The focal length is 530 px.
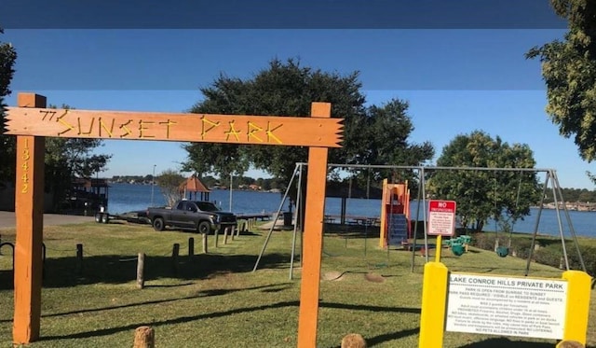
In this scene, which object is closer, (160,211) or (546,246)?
(546,246)

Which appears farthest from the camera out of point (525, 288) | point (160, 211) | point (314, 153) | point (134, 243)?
point (160, 211)

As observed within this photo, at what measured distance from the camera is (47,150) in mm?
38062

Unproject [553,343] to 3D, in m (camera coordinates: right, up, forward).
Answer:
(3.28, -2.18, 6.75)

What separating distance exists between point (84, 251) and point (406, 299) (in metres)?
10.2

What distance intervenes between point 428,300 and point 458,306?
283 millimetres

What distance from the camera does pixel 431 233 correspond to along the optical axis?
13289 mm

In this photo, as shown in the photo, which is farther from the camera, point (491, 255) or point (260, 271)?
point (491, 255)

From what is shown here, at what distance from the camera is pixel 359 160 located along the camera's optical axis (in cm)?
2916

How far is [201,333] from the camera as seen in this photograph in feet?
21.6

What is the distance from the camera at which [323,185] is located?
218 inches

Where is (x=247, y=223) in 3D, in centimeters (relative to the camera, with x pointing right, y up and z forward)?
(-291, -283, 3014)

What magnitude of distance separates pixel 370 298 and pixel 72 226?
1947cm

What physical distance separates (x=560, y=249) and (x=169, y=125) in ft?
56.1

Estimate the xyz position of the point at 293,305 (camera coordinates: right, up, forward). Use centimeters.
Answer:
(-7, -214, 858)

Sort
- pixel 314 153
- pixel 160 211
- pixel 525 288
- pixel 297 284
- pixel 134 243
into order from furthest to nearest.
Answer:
pixel 160 211 > pixel 134 243 > pixel 297 284 > pixel 314 153 > pixel 525 288

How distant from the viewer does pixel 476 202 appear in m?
28.4

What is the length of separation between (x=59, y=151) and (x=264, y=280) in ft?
111

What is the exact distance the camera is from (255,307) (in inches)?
328

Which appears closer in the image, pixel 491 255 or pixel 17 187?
pixel 17 187

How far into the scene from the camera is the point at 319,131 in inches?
221

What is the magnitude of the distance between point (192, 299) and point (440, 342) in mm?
5145

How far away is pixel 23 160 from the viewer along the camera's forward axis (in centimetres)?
584
